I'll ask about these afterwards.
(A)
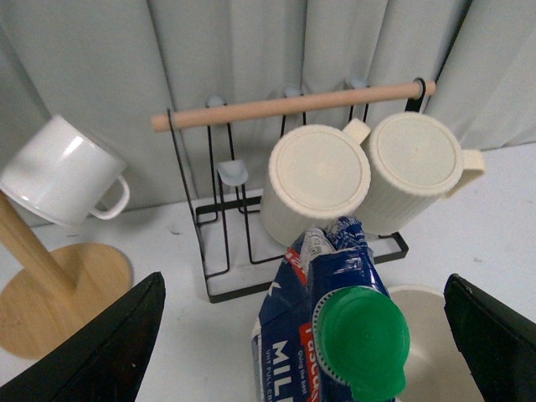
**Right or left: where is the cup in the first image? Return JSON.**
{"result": "left"}

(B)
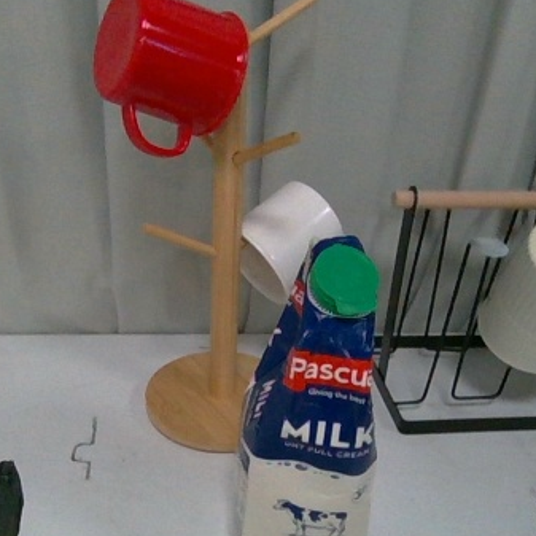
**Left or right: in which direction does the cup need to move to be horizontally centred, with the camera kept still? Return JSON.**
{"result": "right"}

